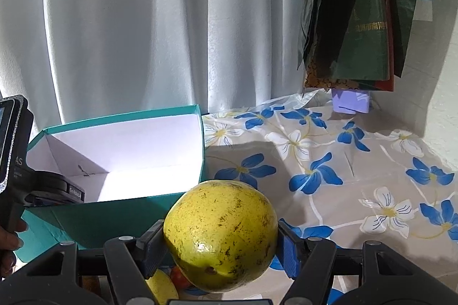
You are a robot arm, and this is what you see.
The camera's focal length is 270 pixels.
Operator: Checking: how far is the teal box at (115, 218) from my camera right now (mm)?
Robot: I'd say 246 mm.
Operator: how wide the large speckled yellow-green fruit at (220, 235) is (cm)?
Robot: It's about 5.0 cm across.
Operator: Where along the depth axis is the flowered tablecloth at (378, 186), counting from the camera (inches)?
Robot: The camera is 14.8 in from the flowered tablecloth at (378, 186).
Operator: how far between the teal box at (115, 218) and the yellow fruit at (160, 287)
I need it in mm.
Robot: Approximately 79 mm.
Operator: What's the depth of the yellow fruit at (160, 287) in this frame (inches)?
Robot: The camera is 8.8 in from the yellow fruit at (160, 287).
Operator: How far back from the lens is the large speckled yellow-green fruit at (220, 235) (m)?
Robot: Estimated at 0.101 m.
